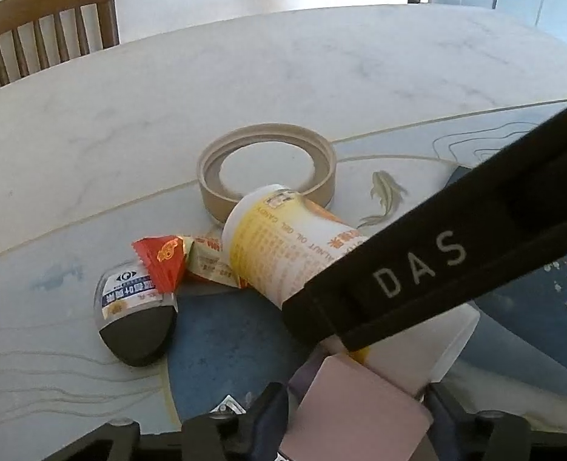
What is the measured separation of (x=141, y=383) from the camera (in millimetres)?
179

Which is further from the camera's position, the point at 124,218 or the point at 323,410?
the point at 124,218

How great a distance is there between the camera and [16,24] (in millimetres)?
825

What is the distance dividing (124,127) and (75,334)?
0.184m

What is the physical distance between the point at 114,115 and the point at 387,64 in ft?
0.791

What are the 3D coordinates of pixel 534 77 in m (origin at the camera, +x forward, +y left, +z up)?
(0.385, -0.242, 0.161)

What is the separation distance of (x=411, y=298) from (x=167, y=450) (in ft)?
0.200

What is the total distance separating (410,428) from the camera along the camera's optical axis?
124 mm

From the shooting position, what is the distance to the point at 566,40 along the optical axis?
185.5 cm

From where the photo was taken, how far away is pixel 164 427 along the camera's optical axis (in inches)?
6.45

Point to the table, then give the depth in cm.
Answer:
[117, 123], 33.6 cm

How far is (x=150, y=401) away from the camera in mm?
173

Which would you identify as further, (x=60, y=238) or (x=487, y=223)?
(x=60, y=238)

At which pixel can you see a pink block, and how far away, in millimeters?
[355,444], 129 millimeters

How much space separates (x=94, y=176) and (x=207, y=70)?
0.161 metres

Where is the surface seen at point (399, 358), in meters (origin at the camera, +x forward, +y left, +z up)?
(0.134, -0.036, -0.040)

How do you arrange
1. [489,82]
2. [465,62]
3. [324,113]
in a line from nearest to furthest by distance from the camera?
[324,113] → [489,82] → [465,62]

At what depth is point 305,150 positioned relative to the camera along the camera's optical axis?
25.7 centimetres

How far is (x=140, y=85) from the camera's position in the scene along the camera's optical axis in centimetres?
38.2
